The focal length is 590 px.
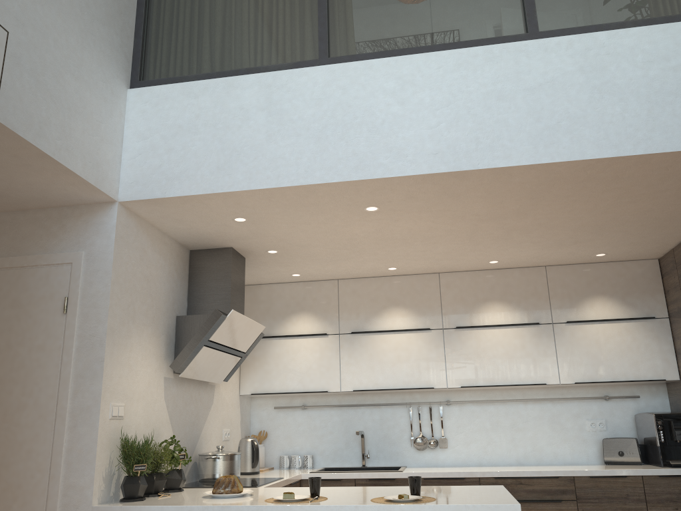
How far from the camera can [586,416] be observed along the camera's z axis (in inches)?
187

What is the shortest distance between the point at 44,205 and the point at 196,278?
113 centimetres

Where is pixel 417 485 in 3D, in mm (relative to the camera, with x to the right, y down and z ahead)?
(363, 1087, 2790)

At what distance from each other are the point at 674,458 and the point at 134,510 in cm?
361

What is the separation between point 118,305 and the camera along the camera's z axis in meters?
3.17

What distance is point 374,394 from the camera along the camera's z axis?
508 centimetres

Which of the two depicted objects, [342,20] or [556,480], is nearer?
[342,20]

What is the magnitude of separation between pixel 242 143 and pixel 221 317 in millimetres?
1115

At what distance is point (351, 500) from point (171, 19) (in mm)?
2910

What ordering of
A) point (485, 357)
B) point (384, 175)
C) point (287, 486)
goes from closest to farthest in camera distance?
point (384, 175), point (287, 486), point (485, 357)

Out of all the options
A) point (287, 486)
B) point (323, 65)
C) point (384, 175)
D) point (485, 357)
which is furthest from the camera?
point (485, 357)

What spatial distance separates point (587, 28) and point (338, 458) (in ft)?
12.2

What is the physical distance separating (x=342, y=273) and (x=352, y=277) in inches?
6.8

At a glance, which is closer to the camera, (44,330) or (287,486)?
(44,330)

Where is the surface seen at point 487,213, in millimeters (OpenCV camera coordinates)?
(891, -255, 3566)

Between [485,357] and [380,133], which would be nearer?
[380,133]

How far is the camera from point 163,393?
11.8 ft

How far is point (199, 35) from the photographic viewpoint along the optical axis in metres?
3.51

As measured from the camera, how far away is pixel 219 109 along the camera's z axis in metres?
3.29

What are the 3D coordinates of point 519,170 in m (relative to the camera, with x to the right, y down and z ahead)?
(0.90, -0.43, 2.96)

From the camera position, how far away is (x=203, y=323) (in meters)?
3.82

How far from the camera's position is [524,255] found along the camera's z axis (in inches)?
177

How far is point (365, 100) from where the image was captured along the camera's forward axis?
10.3 feet
